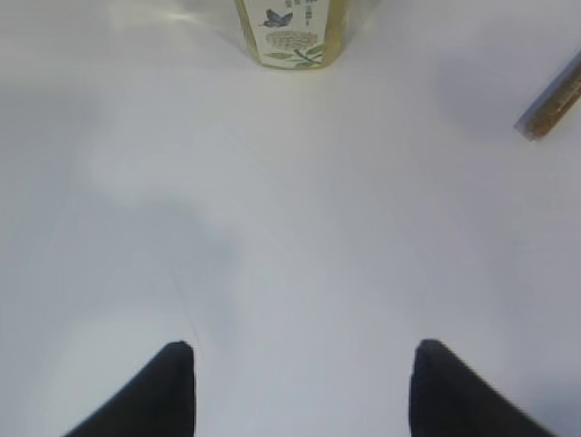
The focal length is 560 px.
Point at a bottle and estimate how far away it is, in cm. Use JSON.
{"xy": [292, 13], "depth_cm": 28.0}
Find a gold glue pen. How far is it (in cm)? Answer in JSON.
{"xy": [547, 116], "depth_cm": 34.3}
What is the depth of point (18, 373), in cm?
35.0
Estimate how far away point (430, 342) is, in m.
0.34
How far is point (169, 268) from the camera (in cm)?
35.3
